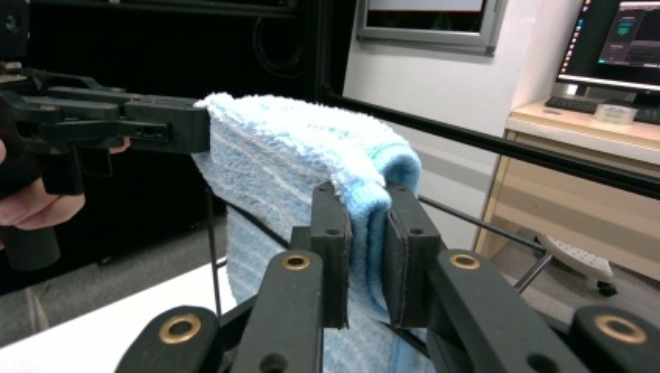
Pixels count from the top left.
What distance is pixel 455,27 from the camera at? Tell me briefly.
About 1.22 m.
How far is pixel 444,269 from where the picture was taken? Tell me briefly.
Somewhere near 0.07 m.
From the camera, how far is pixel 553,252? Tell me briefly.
About 1.55 m from the camera.
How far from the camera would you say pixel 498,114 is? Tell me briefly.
1.21 m or so.
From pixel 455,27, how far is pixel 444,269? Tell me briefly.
Just about 1.37 m.
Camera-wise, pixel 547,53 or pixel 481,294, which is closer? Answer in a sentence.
Pixel 481,294 is closer to the camera.
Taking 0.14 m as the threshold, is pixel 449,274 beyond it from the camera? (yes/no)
no
